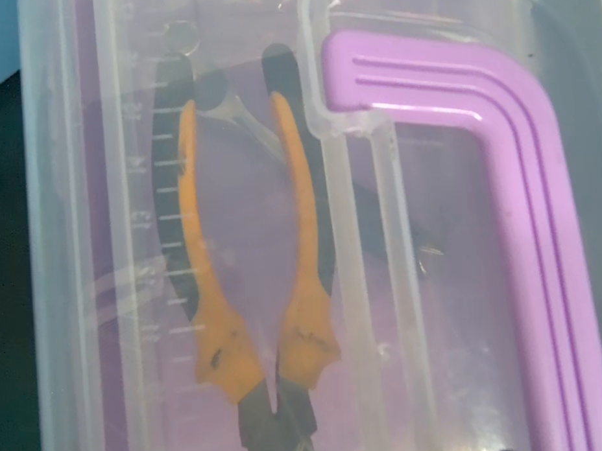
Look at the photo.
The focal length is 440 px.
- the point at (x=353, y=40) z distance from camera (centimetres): 12
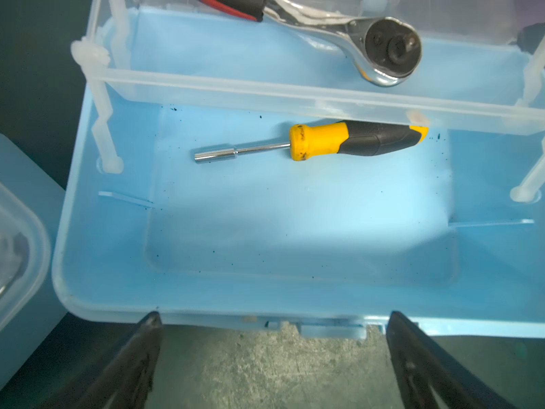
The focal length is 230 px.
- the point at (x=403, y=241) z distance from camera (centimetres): 18
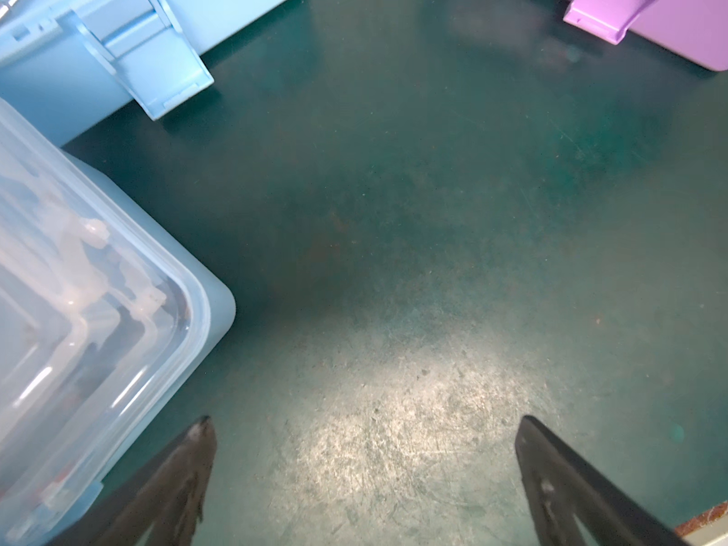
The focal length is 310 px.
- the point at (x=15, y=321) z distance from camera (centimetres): 10
